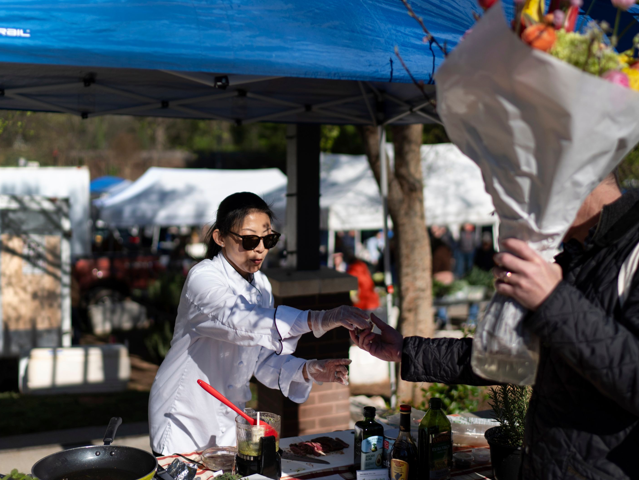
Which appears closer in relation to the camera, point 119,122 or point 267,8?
point 267,8

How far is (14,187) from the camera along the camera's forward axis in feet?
38.8

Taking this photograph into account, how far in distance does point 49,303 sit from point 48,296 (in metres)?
0.09

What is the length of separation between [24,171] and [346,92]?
8.81 m

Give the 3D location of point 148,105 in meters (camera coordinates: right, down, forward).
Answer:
(-1.16, -0.91, 4.60)

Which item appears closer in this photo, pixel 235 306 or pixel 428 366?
pixel 428 366

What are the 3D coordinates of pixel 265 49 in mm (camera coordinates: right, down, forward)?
(-210, -743, 2626)

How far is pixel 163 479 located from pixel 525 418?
1269 mm

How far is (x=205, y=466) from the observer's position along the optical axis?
2553mm

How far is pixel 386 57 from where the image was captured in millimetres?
2841

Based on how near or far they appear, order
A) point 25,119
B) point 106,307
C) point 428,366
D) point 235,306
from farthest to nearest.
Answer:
point 106,307 > point 25,119 > point 235,306 > point 428,366

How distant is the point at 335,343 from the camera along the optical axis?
5.20 metres

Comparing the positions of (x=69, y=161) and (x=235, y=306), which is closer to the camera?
(x=235, y=306)

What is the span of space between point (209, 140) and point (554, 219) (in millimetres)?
38651

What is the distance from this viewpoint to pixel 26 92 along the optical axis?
4.16 metres

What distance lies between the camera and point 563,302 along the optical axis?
1.40m

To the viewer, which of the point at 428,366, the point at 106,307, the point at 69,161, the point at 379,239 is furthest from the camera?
the point at 69,161

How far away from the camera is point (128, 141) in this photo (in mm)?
36267

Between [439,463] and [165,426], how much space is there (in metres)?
1.21

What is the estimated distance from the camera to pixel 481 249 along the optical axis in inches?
569

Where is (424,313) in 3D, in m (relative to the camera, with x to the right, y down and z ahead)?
(1.16, 0.81, 7.26)

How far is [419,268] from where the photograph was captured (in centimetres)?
719

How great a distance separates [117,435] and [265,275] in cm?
319
